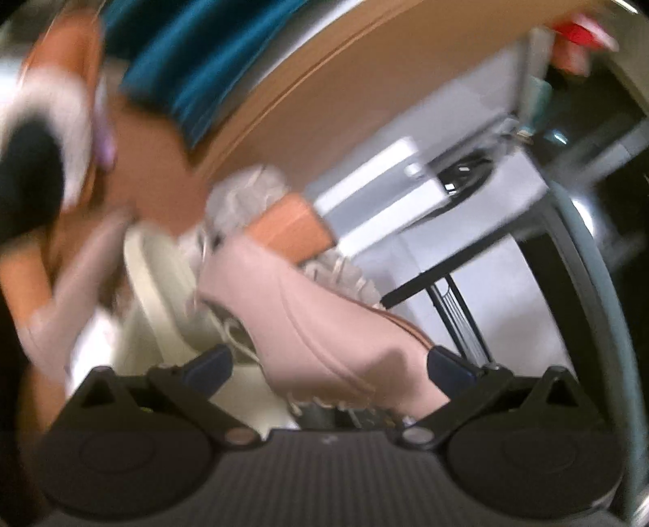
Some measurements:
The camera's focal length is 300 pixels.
> Is the separation between the cream sole at <162, 276> and the camera under 50 centimetres? Return a boolean.
True
> Please tell me the depth of the reddish-brown table at <162, 194> as seen from the camera. Give it in cm. Roughly is fine. Don't use digits.
Forty-two centimetres
> Guess how far the teal cloth at <195, 61> is from the lens. Give it in cm. Roughly is fine. Don't use digits.
Thirty-nine centimetres
> Report the depth value at the point at <496, 401>. Give it in cm. Roughly is fine. Don't use digits.
Seven centimetres
> which is deeper the point at <521, 284> or the point at <138, 133>
The point at <521, 284>
> between the point at <526, 352> and the point at <349, 84> which is further from camera
The point at <526, 352>
> Distance, the cream sole at <162, 276> to the teal cloth at <195, 61>? Give it in cm. Roughly is fine. Don't use digits.
Forty-five centimetres
> please estimate depth for the point at <468, 274>
Give it in cm. Roughly is fine. Don't use digits.
One hundred sixty centimetres
